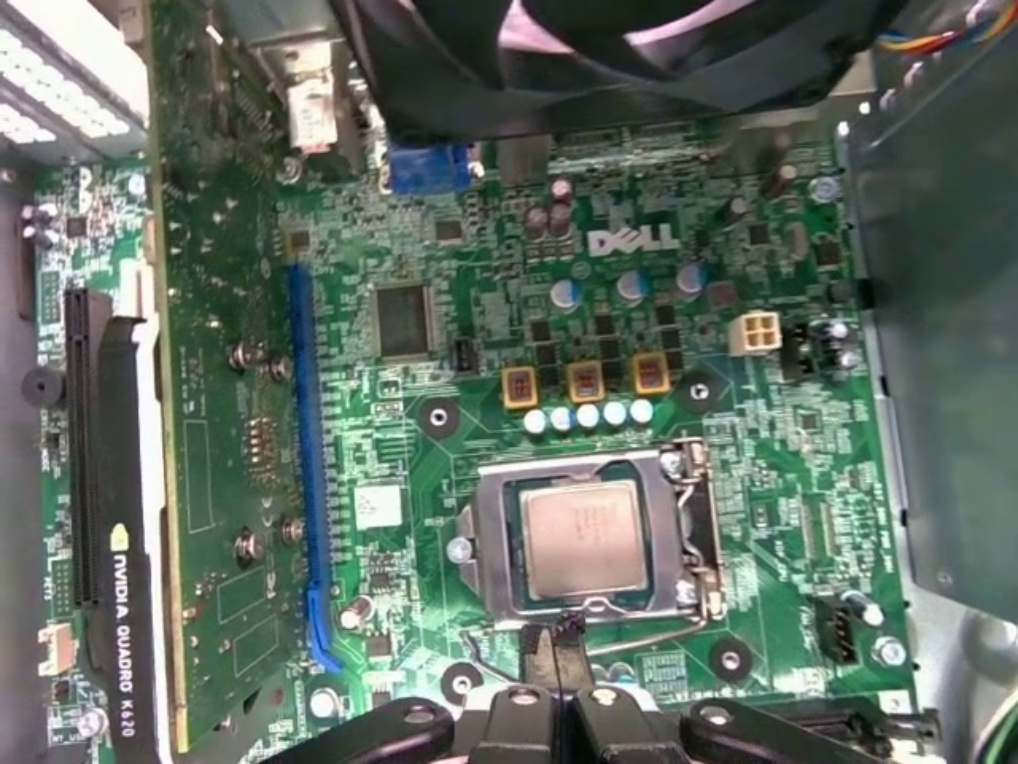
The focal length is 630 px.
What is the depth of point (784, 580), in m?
0.175
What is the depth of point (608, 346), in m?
0.182
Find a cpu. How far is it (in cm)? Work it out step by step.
Location: (584, 540)
Edge pixels: (523, 545), (642, 532)
Apparent size = sqrt((642 - 523)^2 + (545 - 532)^2) = 120 px
True size: about 3.3 cm
Depth = focal length * true size / apparent size = 630 * 3.3 / 120 = 17.3 cm
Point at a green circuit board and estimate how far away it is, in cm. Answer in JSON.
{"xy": [716, 257], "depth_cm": 18.4}
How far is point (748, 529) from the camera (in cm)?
17.7
